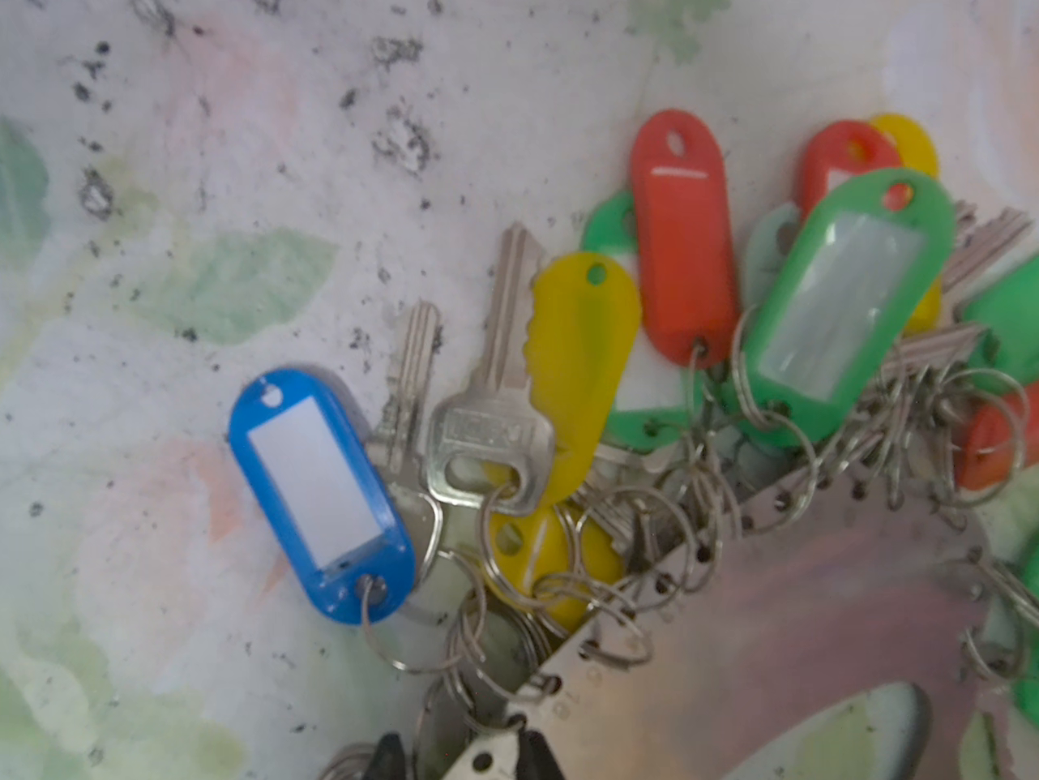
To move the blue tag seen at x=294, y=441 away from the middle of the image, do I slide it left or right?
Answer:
left
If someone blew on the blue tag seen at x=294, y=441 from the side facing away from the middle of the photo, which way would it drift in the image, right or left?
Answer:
right
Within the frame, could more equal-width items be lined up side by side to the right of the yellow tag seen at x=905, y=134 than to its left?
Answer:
no
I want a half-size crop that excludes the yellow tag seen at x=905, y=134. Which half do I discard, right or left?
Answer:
right
